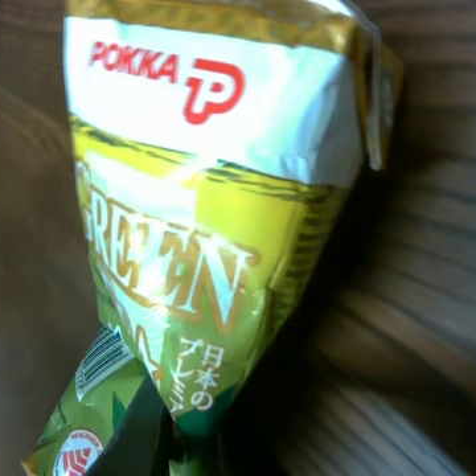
**Which way is the packet at column 234, row 94 from the fingertips, left or right, and how far? In centimetres, please.**
0.7 cm right

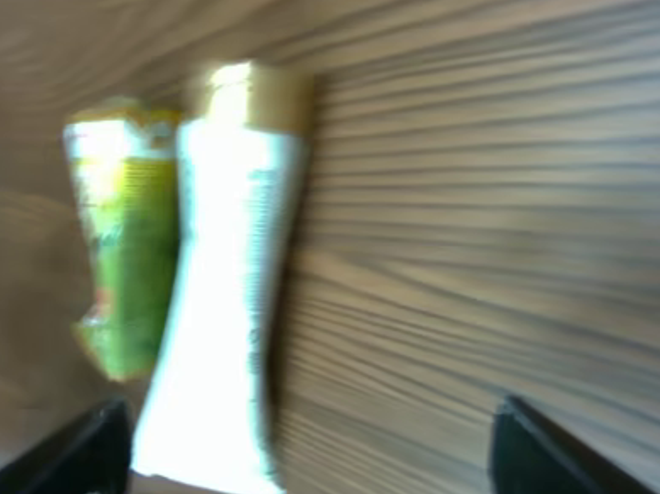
**Which way is the tube at column 202, row 428 from the fingertips, left or right, and how far?
A: 5.0 cm right
B: 5.0 cm left**
B

